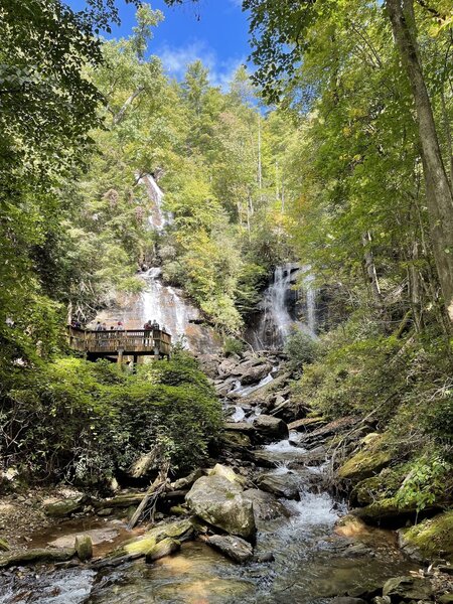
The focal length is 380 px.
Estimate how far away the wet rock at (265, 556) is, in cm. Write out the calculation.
Endpoints: (254, 558), (274, 556)
Real size: about 27.4 cm
Size in the image = sqrt((274 - 254)^2 + (558 - 556)^2) = 20 px
Distance from the camera = focal length * real size / size in the image = 380 * 27.4 / 20 = 520.6 cm
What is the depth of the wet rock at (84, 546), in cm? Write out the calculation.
Endpoints: (84, 535), (84, 561)
Real size: about 35.6 cm
Size in the image = 561 - 535 = 26 px
Distance from the camera = focal length * real size / size in the image = 380 * 35.6 / 26 = 520.3 cm
